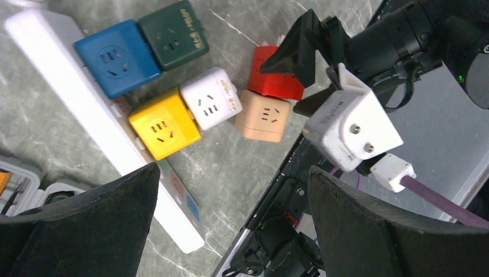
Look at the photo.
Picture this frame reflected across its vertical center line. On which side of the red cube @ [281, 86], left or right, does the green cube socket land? Right
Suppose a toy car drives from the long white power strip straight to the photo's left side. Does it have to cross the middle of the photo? No
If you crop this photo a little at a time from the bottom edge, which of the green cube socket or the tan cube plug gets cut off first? The tan cube plug
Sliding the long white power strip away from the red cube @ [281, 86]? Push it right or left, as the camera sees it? Left
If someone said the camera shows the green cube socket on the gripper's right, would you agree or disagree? Disagree
